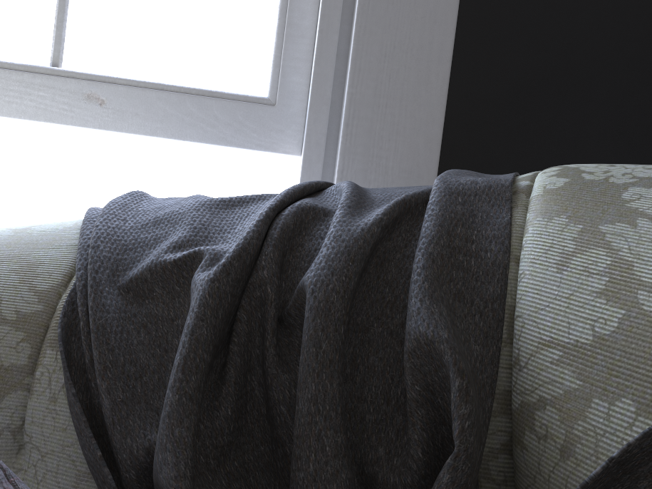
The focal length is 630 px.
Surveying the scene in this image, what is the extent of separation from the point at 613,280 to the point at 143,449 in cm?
35

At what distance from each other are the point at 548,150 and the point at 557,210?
0.86 meters

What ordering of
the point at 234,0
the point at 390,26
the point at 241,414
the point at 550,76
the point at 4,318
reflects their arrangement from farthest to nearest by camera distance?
the point at 550,76
the point at 234,0
the point at 390,26
the point at 4,318
the point at 241,414

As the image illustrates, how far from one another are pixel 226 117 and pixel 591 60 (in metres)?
0.74

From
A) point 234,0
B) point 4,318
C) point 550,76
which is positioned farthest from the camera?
point 550,76

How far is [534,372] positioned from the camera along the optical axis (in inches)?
16.6

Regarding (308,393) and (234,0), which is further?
(234,0)

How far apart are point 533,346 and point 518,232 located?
11 centimetres

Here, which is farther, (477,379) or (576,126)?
(576,126)

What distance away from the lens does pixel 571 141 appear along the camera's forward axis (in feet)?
4.22

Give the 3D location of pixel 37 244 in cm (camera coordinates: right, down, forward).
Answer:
(-29, 0, 64)

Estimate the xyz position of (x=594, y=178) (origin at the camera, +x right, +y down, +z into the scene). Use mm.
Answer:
(214, -52, 507)

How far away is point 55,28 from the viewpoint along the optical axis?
3.80ft

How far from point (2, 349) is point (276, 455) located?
258 millimetres

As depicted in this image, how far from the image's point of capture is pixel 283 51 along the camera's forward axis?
1.18 metres

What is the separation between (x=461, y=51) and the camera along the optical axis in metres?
1.26

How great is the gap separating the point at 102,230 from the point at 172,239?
0.24 feet

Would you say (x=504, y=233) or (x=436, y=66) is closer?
(x=504, y=233)

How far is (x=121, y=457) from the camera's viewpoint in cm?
46

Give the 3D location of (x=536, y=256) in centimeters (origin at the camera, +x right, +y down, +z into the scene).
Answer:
(15, 1, 46)

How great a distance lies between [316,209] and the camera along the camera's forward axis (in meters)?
0.59

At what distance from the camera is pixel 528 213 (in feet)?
1.65

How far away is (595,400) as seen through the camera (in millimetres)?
383
